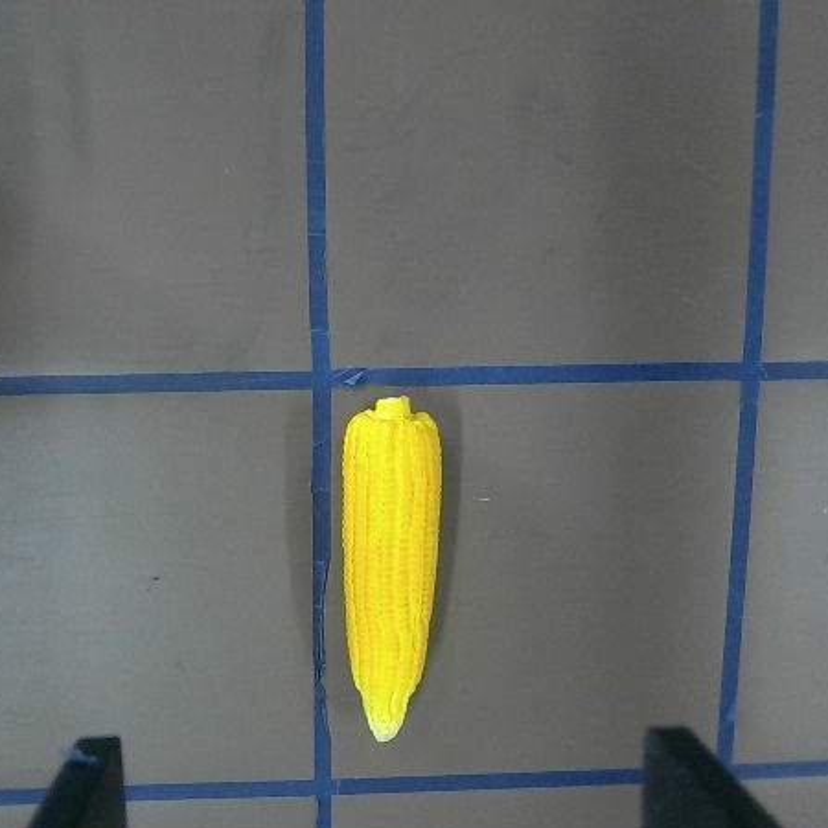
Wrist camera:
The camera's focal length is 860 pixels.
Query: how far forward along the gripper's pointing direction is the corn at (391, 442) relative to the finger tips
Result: 10.7in
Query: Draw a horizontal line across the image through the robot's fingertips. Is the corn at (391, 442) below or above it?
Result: above
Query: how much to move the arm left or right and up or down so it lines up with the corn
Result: right by 0.9in, then up by 1.2in
